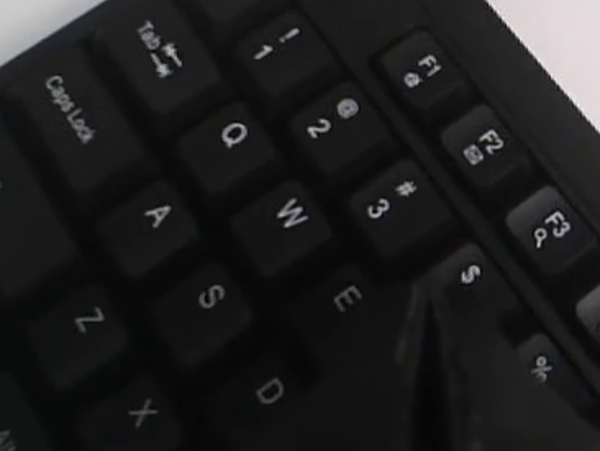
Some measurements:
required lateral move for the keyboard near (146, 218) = left
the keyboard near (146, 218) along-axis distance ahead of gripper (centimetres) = 3.1
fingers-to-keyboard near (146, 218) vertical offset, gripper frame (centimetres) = up 1.3
